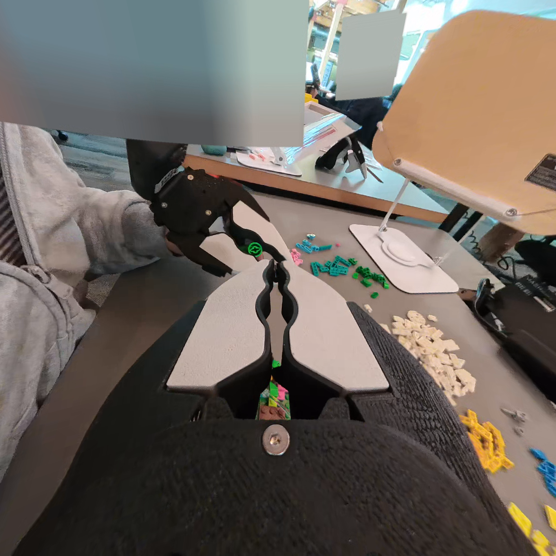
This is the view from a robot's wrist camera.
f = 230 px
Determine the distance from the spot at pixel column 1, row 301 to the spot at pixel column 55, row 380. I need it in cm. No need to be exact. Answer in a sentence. The spot at pixel column 55, row 380 lies at a distance from the spot at pixel column 1, row 301 of about 9 cm.
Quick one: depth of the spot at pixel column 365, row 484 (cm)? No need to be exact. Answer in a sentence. The distance between the lens and the spot at pixel column 365, row 484 is 4 cm.
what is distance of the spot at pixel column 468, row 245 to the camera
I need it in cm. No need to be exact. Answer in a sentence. The camera is separated from the spot at pixel column 468, row 245 by 237 cm.
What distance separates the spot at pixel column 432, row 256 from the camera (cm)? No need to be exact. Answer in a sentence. The depth of the spot at pixel column 432, row 256 is 56 cm.
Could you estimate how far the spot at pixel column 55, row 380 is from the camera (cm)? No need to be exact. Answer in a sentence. The picture puts the spot at pixel column 55, row 380 at a depth of 20 cm.
